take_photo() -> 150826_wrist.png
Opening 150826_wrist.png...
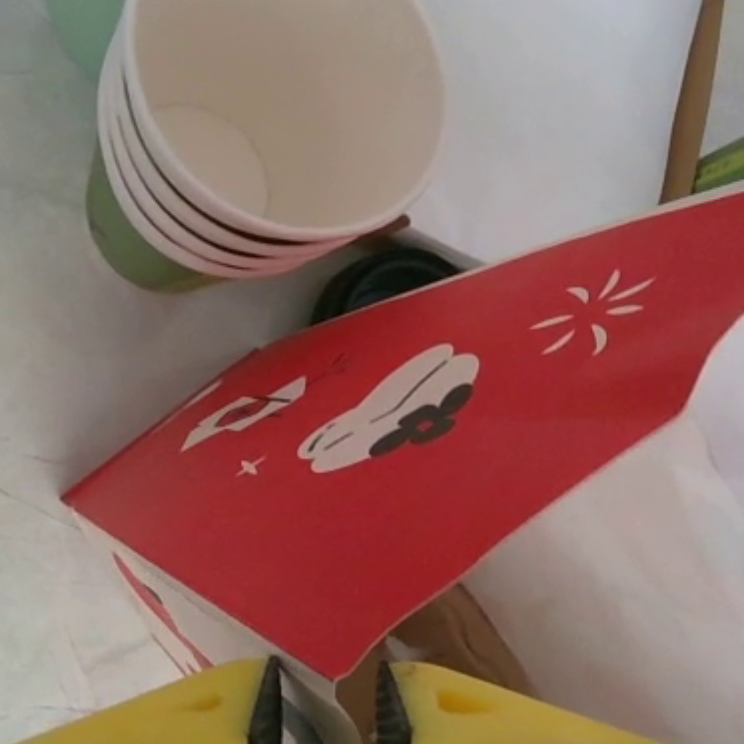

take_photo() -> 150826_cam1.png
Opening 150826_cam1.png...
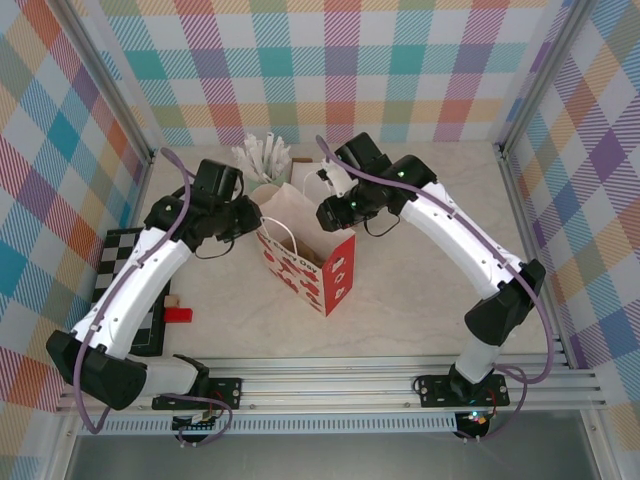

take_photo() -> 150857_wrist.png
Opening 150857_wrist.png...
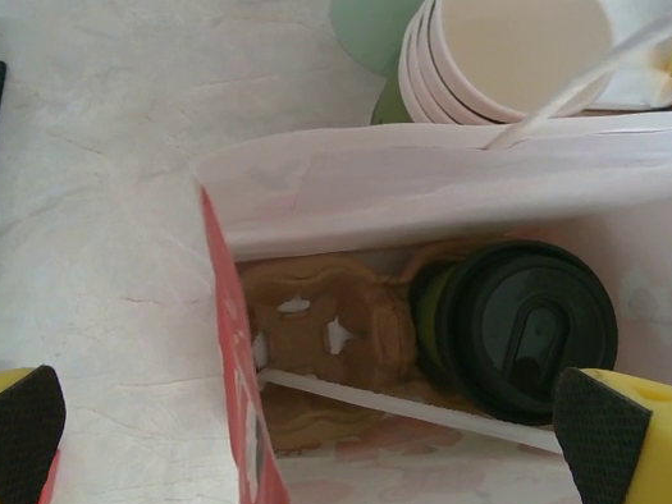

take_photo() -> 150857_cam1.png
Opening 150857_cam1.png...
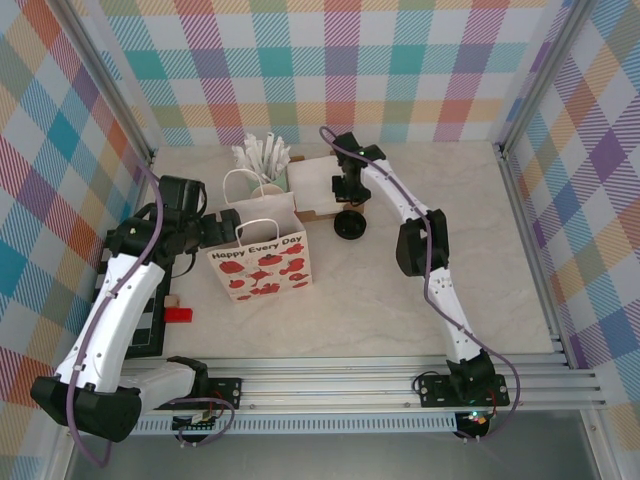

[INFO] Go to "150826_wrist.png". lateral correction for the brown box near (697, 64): 19.7 centimeters to the right.
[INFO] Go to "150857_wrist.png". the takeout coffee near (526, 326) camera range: 23.2 centimeters.
